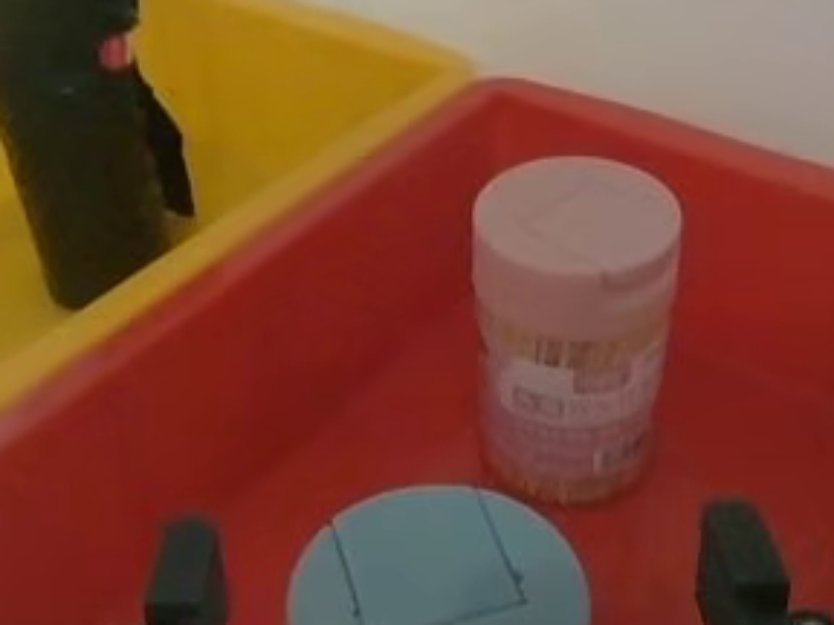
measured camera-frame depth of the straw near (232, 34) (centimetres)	no straw visible
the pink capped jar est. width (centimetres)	5
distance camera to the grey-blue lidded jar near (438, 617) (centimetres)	18
